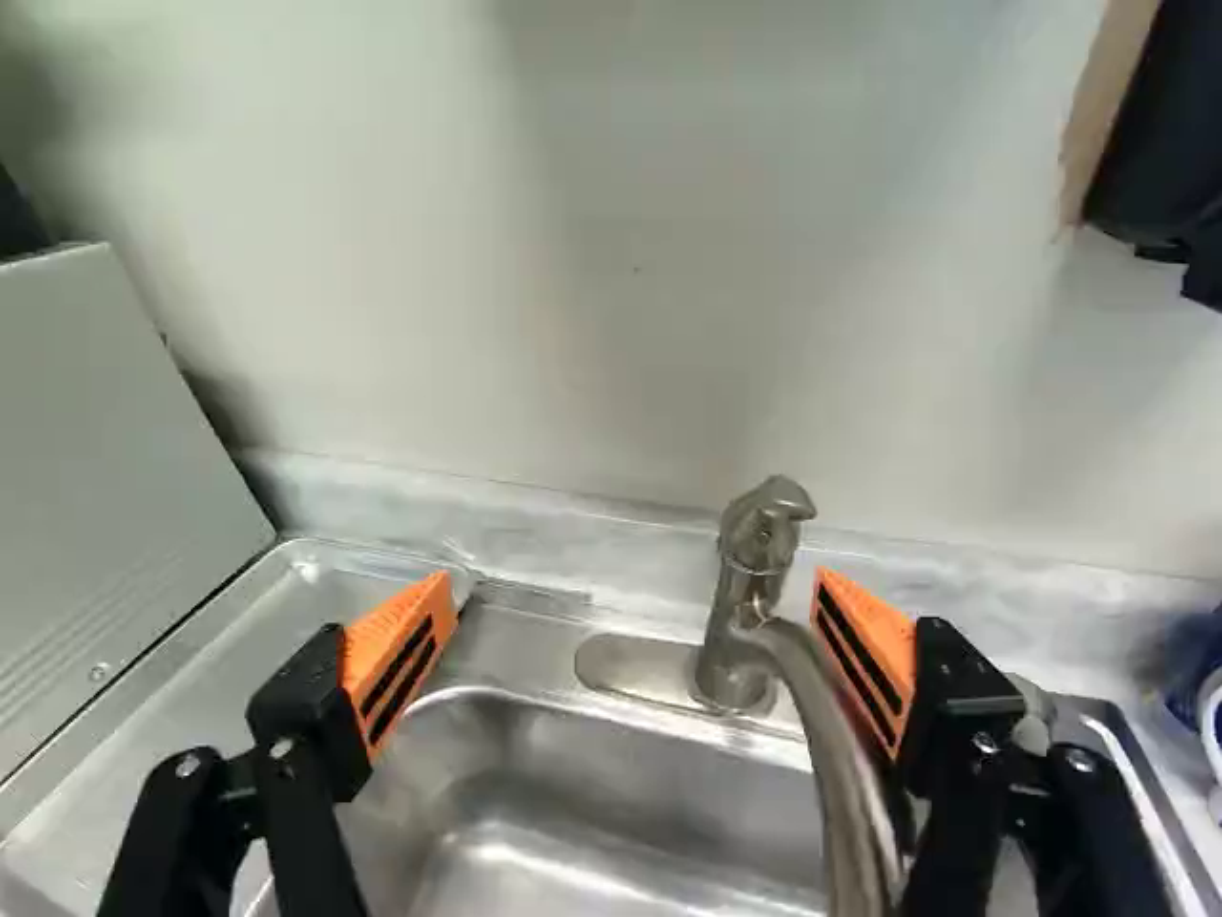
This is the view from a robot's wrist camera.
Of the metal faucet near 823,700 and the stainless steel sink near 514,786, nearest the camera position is the metal faucet.
